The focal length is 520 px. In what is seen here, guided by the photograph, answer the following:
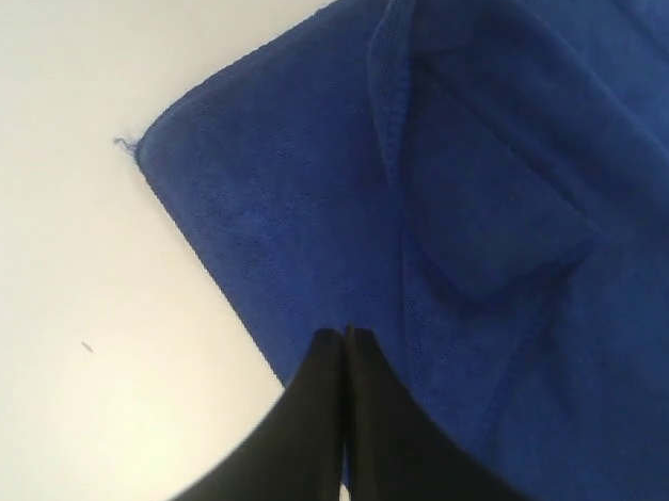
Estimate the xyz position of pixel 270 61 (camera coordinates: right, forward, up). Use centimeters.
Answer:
(-3.1, 25.0, 9.1)

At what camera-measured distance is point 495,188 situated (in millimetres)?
240

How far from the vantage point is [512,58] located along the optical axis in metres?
0.248

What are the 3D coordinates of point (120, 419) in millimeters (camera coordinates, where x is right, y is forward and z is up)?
(-97, 244, -77)

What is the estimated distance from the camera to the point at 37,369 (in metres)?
0.247

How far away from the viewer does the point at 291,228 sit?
0.240 meters

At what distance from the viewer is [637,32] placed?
0.825 feet

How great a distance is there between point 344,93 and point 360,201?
5.4 centimetres

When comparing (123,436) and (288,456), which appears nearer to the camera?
(288,456)

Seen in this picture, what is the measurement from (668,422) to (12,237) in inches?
12.23

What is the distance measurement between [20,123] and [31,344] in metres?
0.108

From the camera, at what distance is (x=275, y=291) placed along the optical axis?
0.237 m

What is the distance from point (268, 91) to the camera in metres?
0.248

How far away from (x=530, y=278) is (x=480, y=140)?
6.7cm

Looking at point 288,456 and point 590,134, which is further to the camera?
point 590,134

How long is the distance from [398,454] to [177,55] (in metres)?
0.245

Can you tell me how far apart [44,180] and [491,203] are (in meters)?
0.214

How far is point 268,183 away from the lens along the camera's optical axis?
0.798ft

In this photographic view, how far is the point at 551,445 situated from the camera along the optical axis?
0.753 feet

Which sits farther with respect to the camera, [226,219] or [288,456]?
[226,219]

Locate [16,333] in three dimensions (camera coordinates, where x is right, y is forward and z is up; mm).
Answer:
(-148, 249, -38)
